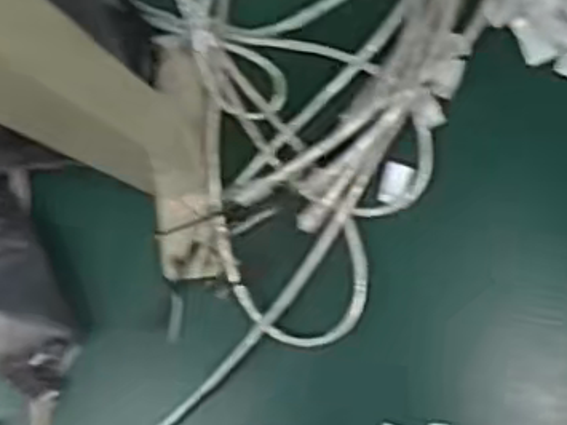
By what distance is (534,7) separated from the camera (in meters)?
0.47

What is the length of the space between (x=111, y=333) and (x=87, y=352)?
0.052 ft

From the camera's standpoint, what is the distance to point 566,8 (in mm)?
462

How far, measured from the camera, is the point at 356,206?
18.44 inches

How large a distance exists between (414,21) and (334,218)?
0.344 ft

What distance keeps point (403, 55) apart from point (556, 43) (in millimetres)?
78

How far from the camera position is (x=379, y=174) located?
1.567 feet

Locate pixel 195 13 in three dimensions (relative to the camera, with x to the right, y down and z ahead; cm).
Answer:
(-4.4, -10.1, 49.4)

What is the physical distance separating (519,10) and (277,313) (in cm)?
19.6

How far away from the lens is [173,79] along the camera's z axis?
499mm

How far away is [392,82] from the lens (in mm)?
464

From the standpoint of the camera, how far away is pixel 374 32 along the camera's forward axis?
48.3 centimetres

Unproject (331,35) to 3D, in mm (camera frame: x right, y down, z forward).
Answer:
(25, -90, 485)

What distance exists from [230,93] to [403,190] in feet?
0.34

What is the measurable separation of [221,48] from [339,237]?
0.381 feet

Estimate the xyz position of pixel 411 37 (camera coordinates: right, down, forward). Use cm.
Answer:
(6.4, -8.7, 46.8)

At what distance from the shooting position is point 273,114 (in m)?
0.50

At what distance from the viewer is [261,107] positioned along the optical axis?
19.59 inches
